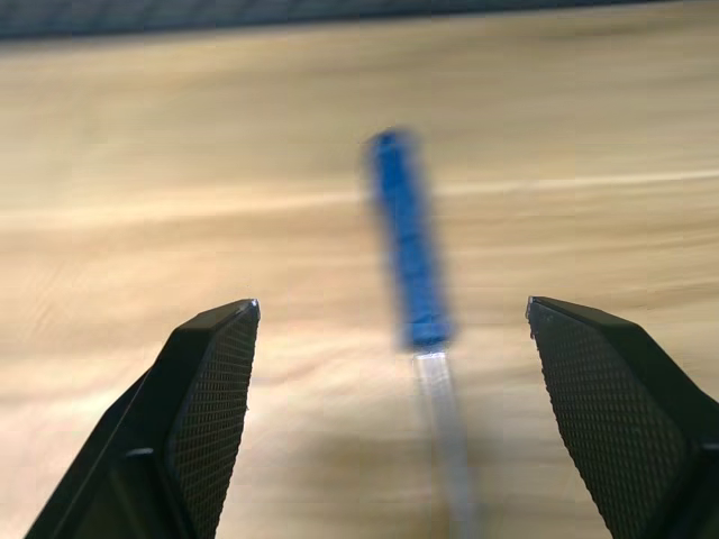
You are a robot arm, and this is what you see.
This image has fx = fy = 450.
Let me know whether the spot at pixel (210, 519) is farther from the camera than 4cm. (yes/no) Yes.
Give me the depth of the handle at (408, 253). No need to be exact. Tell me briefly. Looks like 18cm.
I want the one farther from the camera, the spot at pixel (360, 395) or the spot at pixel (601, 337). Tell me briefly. The spot at pixel (360, 395).
